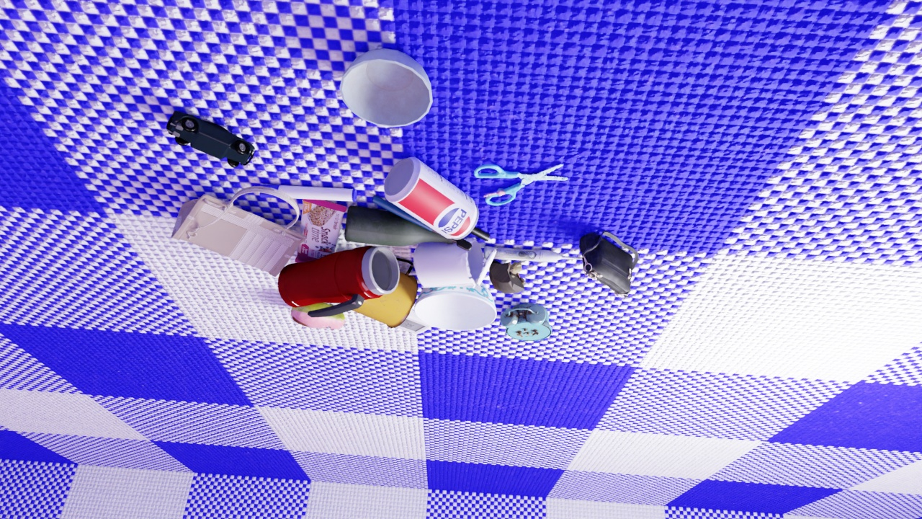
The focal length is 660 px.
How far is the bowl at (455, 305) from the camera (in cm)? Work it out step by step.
Edges: (413, 311), (495, 306)
Actual span across the view ~ 14.6 cm
Span in pixels = sqrt((495 - 413)**2 + (311 - 306)**2) = 82 px
Distance = focal length * actual span / span in pixels = 660 * 14.6 / 82 = 117.5 cm
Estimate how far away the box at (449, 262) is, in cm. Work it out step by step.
Edges: (413, 258), (495, 256)
Actual span across the view ~ 13.2 cm
Span in pixels = sqrt((495 - 413)**2 + (258 - 256)**2) = 82 px
Distance = focal length * actual span / span in pixels = 660 * 13.2 / 82 = 106.2 cm
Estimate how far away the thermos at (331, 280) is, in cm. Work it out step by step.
Edges: (280, 297), (398, 265)
Actual span across the view ~ 19.8 cm
Span in pixels = sqrt((398 - 280)**2 + (297 - 265)**2) = 122 px
Distance = focal length * actual span / span in pixels = 660 * 19.8 / 122 = 107.1 cm
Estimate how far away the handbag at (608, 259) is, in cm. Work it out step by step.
Edges: (579, 241), (631, 276)
Actual span across the view ~ 9.9 cm
Span in pixels = sqrt((631 - 579)**2 + (276 - 241)**2) = 63 px
Distance = focal length * actual span / span in pixels = 660 * 9.9 / 63 = 103.7 cm
